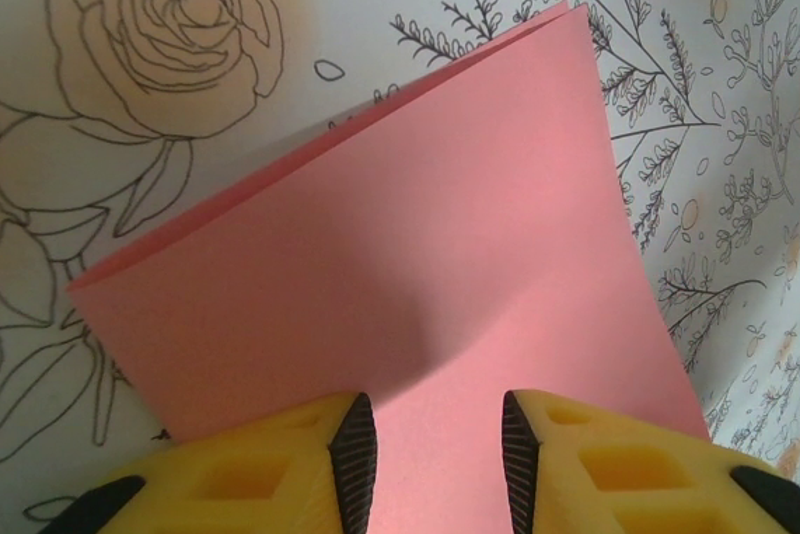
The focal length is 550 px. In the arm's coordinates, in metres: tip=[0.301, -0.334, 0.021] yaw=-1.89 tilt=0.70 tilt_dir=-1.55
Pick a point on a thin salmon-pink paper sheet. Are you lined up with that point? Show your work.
Thin salmon-pink paper sheet: at (435, 261)
Going straight down, the gripper lands at: (413, 397)
Offset right in the image ≈ 0.005 m
Offset up in the image ≈ 0.025 m
Image right, in the arm's axes = (cos(yaw), sin(yaw)) = (cos(-1.89), sin(-1.89)) = (-0.314, -0.949)
Image up, in the arm's axes = (-sin(yaw), cos(yaw)) = (0.949, -0.314)
Move = offset right × image right + offset up × image up = 0.005 × (-0.314, -0.949) + 0.025 × (0.949, -0.314) = (0.022, -0.013) m
New position = tip + move = (0.301, -0.334) + (0.022, -0.013) = (0.323, -0.347) m
Distance to move = √(0.022² + (-0.013)²) = 0.026 m
Lined up (within 0.02 m)? 0.026 ≥ 0.02, so no
